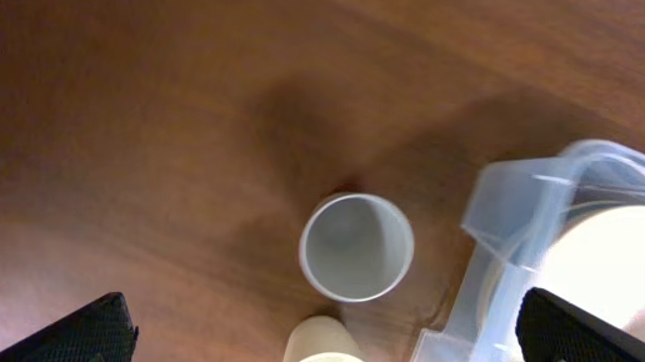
* **estimated depth of the spot at pixel (159, 335):** 365 mm
* **the spot at pixel (324, 147) z-depth:** 360 mm
* **Distance (the spot at pixel (16, 30), the spot at pixel (299, 145)):** 250 mm
* **the spot at pixel (360, 336) to the spot at pixel (426, 92) straight line:** 233 mm
* **the spot at pixel (426, 92) distance to camera:** 362 mm
* **camera depth of the spot at pixel (299, 145):** 358 mm
